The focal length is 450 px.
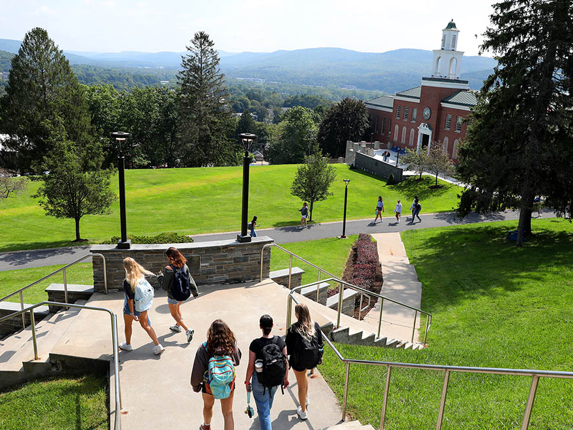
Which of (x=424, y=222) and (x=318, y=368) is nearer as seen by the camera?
(x=318, y=368)

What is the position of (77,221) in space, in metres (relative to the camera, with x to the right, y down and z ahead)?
(-10.08, 0.33, 22.70)

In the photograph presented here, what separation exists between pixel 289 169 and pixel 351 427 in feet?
133

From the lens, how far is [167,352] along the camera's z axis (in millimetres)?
7565

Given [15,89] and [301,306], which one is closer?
[301,306]

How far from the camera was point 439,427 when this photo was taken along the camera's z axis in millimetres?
4388

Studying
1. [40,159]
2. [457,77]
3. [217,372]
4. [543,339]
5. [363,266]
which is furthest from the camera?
[457,77]

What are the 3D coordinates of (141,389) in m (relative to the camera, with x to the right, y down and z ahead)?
(-2.06, 2.49, 6.61)

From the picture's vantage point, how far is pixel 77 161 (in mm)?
22487

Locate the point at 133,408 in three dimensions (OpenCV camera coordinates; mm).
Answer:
(-2031, 2592, 6209)

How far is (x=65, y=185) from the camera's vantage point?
2196cm

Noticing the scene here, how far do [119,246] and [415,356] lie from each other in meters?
6.38

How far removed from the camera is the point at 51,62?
44170mm

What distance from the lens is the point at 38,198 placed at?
3218cm

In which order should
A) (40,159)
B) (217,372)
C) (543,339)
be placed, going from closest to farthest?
(217,372), (543,339), (40,159)

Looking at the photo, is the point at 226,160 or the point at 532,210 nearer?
the point at 532,210

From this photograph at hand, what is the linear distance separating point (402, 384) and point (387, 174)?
38.4m

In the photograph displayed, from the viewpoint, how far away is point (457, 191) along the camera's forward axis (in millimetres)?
34556

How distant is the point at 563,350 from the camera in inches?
318

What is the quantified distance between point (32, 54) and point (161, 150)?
1939cm

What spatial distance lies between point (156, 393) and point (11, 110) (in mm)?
46448

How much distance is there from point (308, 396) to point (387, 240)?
16.3 meters

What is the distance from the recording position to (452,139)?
4839 cm
